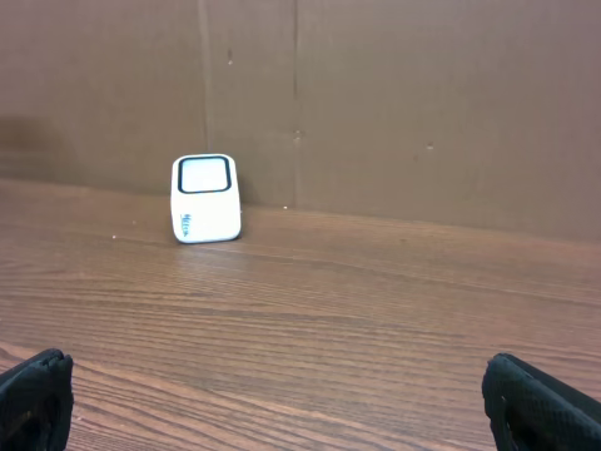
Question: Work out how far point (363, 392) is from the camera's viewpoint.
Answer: 32.6 centimeters

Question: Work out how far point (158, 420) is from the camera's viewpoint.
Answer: 29.9 centimeters

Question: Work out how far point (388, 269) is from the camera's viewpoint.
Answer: 49.6 centimeters

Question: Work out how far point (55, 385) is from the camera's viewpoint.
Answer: 8.6 centimeters

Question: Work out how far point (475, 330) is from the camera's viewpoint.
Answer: 39.7 centimeters

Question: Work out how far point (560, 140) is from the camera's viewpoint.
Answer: 52.4 centimeters

